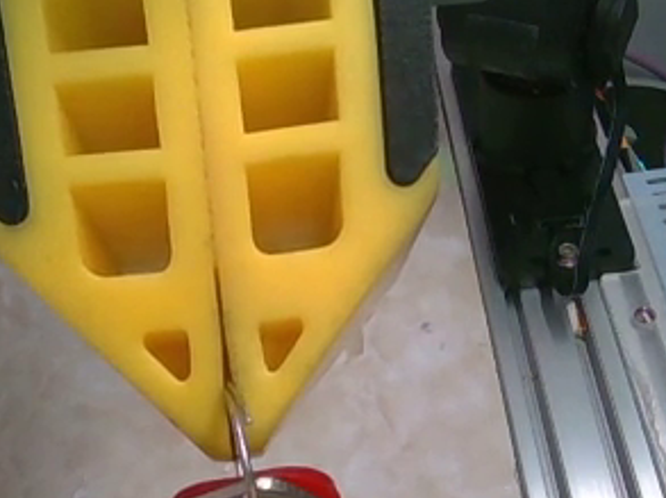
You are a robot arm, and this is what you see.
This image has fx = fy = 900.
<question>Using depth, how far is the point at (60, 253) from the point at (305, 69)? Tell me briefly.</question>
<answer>It comes to 3.4 centimetres.</answer>
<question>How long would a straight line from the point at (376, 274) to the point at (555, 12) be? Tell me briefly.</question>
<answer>Around 35.6 centimetres, point to point.</answer>
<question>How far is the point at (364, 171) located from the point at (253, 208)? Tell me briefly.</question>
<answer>My estimate is 1.4 centimetres.</answer>
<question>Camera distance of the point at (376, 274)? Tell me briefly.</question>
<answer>10.3 centimetres from the camera.</answer>
